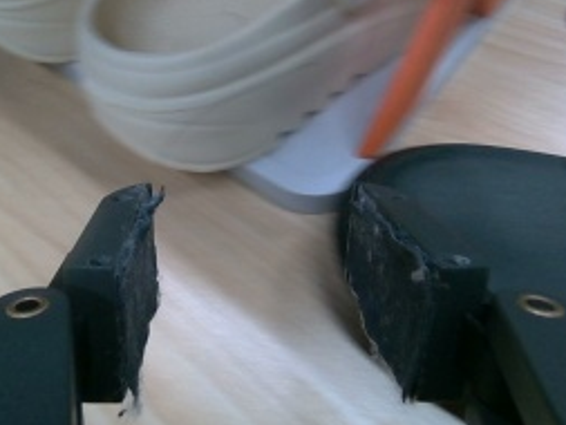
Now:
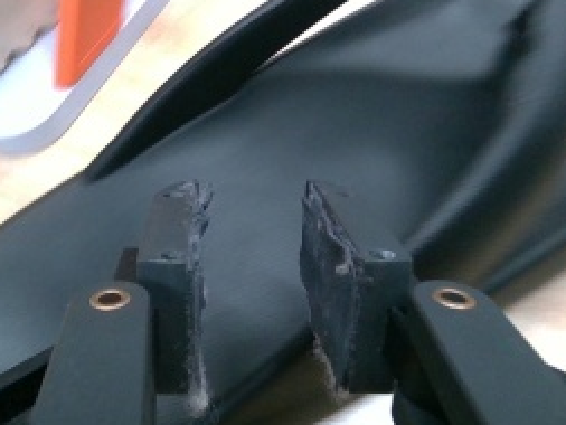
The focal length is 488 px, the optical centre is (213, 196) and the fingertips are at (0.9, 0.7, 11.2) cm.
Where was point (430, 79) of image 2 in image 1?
out of view
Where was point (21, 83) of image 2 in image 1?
[316, 143]
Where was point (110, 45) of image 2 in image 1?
[407, 120]
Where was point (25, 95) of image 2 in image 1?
[321, 155]
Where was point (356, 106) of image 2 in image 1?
out of view
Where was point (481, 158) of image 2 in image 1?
out of view
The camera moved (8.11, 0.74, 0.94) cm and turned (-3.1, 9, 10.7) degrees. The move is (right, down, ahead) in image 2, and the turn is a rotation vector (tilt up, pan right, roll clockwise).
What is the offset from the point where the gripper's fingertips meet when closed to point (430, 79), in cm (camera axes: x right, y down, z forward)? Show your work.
Same point in image 1: out of view, so can't triangulate
Depth by eye ≈ 13.6 cm
Right of the camera = (x − centre x) × depth ÷ focal length = (430 − 213) × 13.6 ÷ 488 = 6.0 cm
Down from the camera = (y − centre y) × depth ÷ focal length = (79 − 196) × 13.6 ÷ 488 = -3.3 cm
From the fingertips = (right, down, depth) − fingertips = (6.0, -3.3, 13.6) − (0.9, 0.7, 11.2) = (5.1, -4.0, 2.4) cm
Between the fingers? no
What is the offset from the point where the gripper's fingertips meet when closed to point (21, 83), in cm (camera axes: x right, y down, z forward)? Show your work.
Same point in image 1: (316, 143)
Lens distortion: small
Without the rotation = (316, 143) rotated by (3.1, -9, -10.7) degrees = (225, 106)
Disparity in x = 225 − 21 = 204 px
Pixels from centre = 225 − 213 = 12 px
Depth = (focal length × move right − pixels from centre × move ahead) ÷ disparity = (488 × 8.11 − 12 × 0.94) ÷ 204 = (3957.68 − 11.28) ÷ 204 = 3946.4 ÷ 204 = 19.3 cm
Right of the camera = (x − centre x) × depth ÷ focal length = (21 − 213) × 19.3 ÷ 488 = -7.6 cm
Down from the camera = (y − centre y) × depth ÷ focal length = (83 − 196) × 19.3 ÷ 488 = -4.5 cm
From the fingertips = (right, down, depth) − fingertips = (-7.6, -4.5, 19.3) − (0.9, 0.7, 11.2) = (-8.5, -5.2, 8.1) cm
Between the fingers? no
